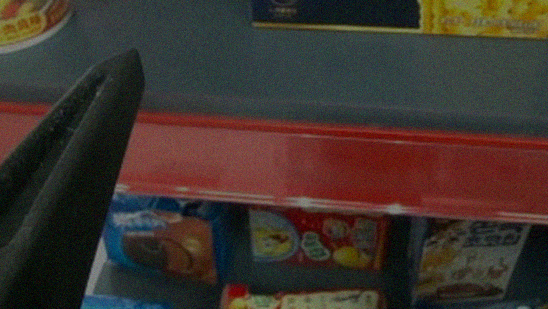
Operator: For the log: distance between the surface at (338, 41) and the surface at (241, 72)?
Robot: Best guess: 52 millimeters.
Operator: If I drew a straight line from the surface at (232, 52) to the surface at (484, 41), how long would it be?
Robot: Best guess: 126 millimeters.
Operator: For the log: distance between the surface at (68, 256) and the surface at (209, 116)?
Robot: Estimated: 162 millimeters.
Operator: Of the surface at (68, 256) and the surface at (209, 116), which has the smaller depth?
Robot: The nearer one is the surface at (68, 256).
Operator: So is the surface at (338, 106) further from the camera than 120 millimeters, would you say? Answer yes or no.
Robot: Yes
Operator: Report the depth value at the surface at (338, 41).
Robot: I'd say 283 millimeters.
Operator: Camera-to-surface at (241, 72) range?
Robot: Its depth is about 268 millimeters.
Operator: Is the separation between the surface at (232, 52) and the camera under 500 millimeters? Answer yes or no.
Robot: Yes
